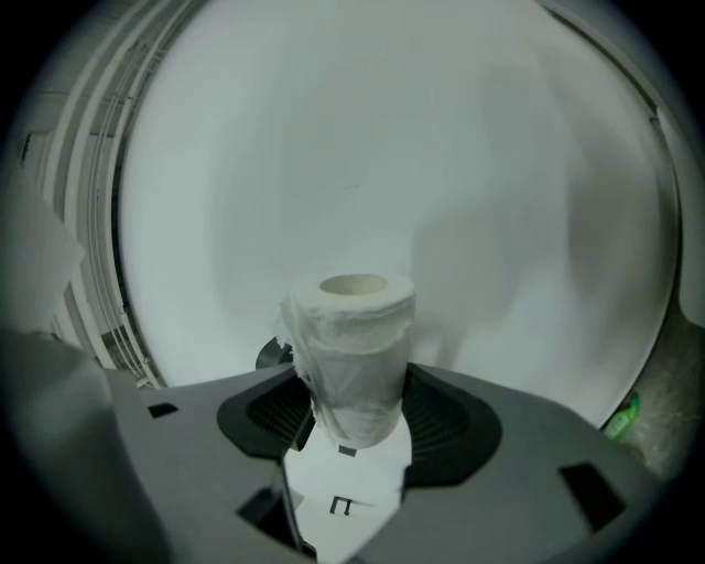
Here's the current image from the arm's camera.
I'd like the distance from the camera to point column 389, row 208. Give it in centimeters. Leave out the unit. 18.2
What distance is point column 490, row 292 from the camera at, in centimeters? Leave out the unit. 17.5
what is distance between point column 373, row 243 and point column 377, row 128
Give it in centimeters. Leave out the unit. 14.7
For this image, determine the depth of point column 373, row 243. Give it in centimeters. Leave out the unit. 19.4
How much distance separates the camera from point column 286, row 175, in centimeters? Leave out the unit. 19.4
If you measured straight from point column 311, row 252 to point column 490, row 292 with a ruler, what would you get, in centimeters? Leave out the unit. 23.5
